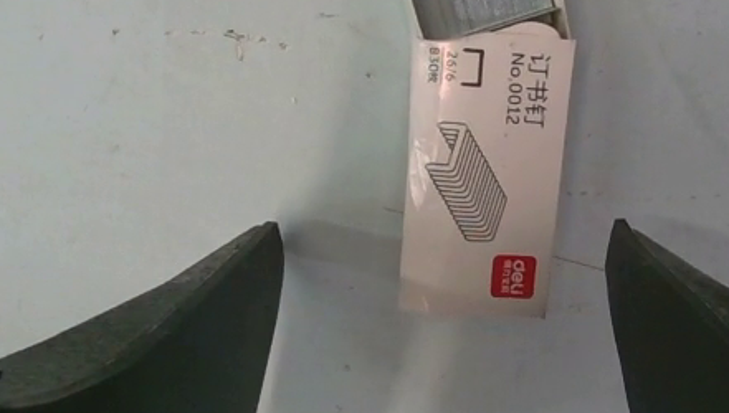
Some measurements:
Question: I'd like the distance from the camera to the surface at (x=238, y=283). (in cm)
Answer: Around 12.1 cm.

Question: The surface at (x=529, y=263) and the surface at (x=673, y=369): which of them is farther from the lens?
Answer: The surface at (x=529, y=263).

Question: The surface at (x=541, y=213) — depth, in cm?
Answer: Around 13.4 cm.

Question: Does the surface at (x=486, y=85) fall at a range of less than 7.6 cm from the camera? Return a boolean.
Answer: False

